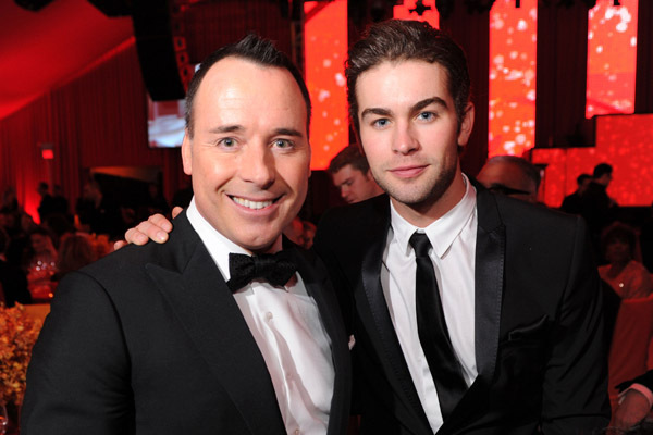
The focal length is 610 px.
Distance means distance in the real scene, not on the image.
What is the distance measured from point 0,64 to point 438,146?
1005 centimetres

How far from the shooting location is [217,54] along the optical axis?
1234mm

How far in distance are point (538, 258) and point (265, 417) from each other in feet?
2.75

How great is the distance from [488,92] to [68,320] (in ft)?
32.0

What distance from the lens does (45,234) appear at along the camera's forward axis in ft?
16.8

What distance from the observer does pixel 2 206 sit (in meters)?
10.1

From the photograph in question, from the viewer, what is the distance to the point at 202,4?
36.0 feet

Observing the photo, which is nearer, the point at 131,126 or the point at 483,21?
the point at 483,21

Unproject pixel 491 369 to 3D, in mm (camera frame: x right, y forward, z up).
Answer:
(402, 1497, -370)

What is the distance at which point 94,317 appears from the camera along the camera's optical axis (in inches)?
41.8

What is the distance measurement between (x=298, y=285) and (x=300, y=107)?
16.2 inches

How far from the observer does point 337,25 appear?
32.9 feet

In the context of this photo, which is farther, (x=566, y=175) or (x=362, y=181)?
(x=566, y=175)

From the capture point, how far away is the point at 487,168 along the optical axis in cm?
271

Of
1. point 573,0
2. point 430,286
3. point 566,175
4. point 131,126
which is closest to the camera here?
point 430,286

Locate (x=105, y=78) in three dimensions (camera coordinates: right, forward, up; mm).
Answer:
(-4474, 12398, 2803)

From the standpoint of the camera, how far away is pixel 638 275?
393cm

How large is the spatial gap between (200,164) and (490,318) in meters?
0.81

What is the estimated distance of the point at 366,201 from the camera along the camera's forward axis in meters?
1.88

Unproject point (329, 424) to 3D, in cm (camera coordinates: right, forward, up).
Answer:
(1, 123, -42)

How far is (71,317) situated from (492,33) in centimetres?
1001

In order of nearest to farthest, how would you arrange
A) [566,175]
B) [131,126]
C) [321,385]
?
1. [321,385]
2. [566,175]
3. [131,126]
